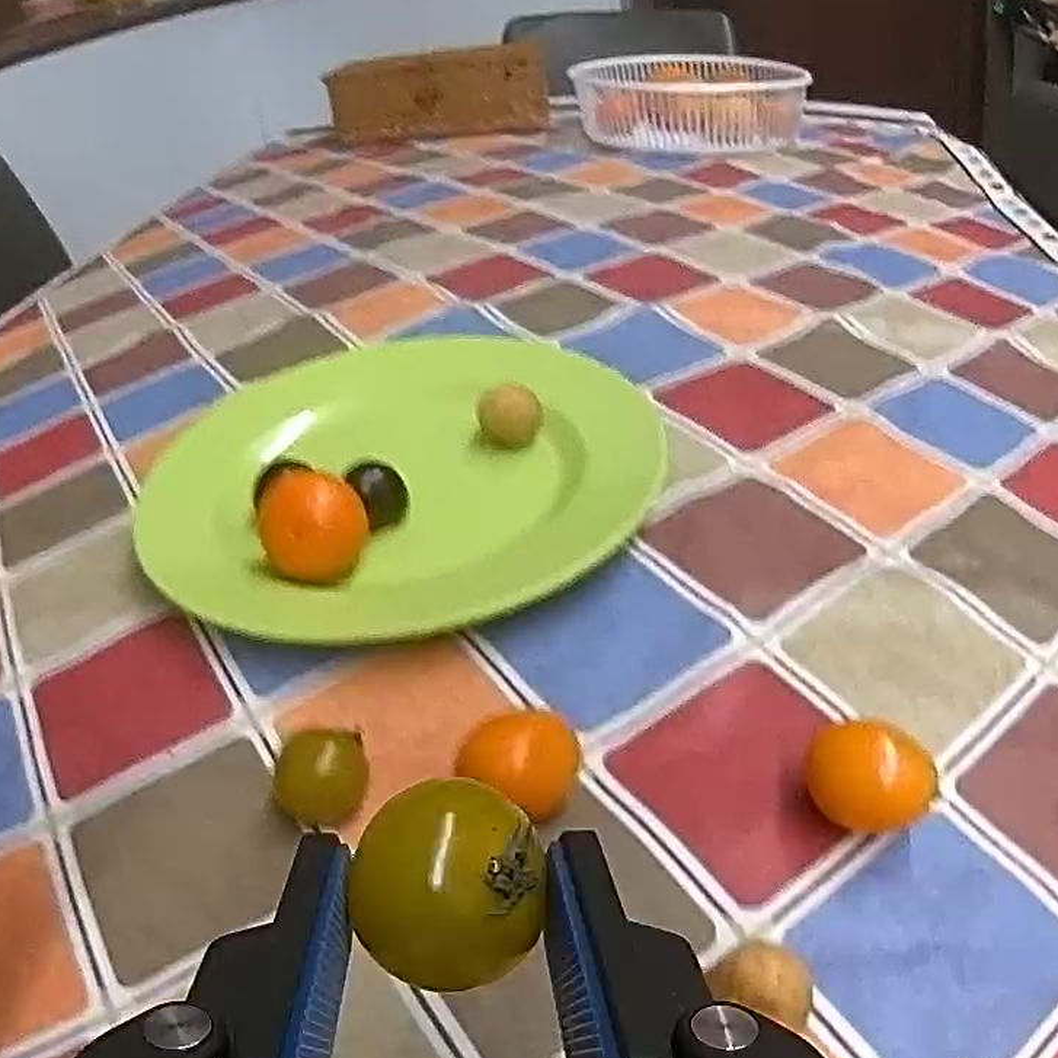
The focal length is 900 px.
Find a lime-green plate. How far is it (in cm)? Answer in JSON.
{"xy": [502, 529], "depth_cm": 33.9}
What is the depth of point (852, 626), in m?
0.282
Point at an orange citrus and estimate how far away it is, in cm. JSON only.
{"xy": [866, 772], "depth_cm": 21.1}
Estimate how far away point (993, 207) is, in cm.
62.2
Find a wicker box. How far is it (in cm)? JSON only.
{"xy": [462, 89], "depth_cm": 89.9}
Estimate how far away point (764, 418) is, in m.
0.385
